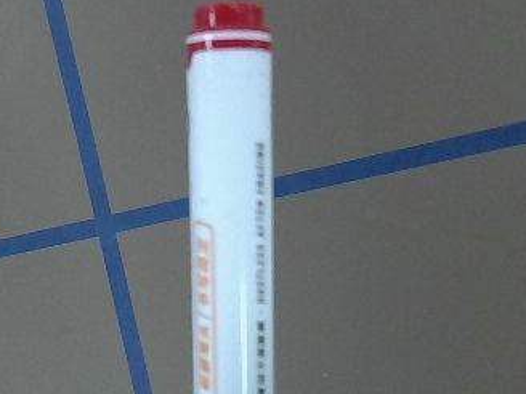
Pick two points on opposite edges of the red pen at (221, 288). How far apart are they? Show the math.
Real span ≈ 1.4 cm
Opposite edges: (192, 288), (273, 288)
Span in pixels = 273 - 192 = 81 px
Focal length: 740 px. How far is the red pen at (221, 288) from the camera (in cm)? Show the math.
Distance = focal length × real span / span in pixels = 740 × 1.4 / 81 = 12.8 cm
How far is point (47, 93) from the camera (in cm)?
40.7
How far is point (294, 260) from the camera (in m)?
0.37
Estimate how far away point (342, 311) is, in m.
0.37
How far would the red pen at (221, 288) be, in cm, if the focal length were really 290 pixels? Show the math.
Distance = focal length × real span / span in pixels = 290 × 1.4 / 81 = 5.0 cm
